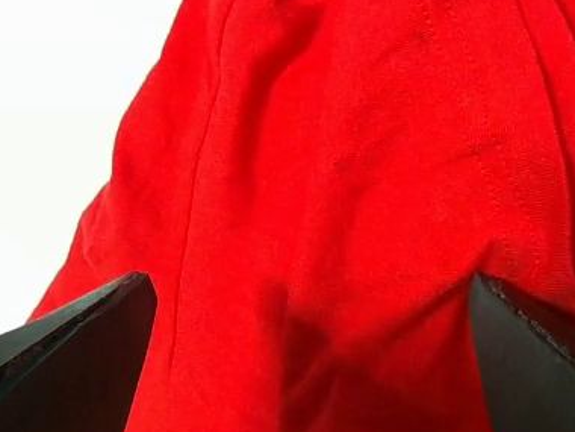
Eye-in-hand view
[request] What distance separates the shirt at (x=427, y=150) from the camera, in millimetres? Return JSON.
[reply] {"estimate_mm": 156}
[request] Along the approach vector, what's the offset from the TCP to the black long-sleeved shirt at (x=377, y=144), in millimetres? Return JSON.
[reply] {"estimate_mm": null}
